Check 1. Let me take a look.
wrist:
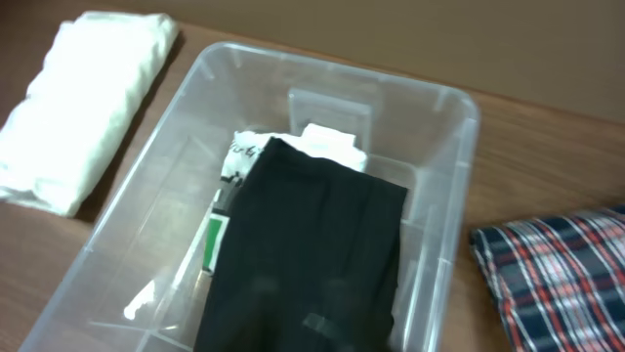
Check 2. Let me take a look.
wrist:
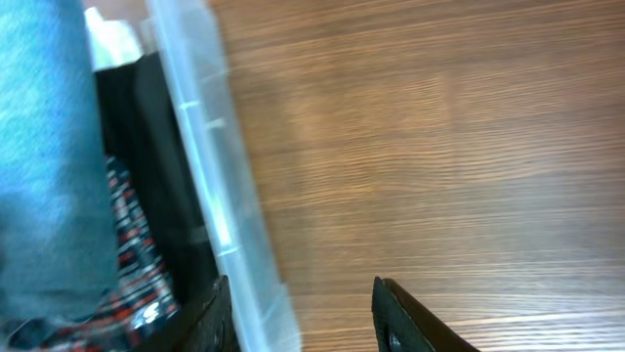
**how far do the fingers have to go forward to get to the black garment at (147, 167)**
It's 15.2 cm.

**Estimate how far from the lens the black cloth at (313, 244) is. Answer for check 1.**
I'd say 28.5 cm.

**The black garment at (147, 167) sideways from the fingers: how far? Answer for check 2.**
Just about 12.7 cm to the left.

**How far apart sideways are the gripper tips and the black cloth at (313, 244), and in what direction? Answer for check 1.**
Should be 0.2 cm to the right.

